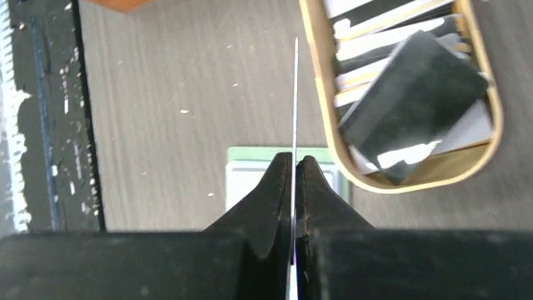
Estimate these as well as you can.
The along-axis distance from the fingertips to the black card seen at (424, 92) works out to 8.7 cm.
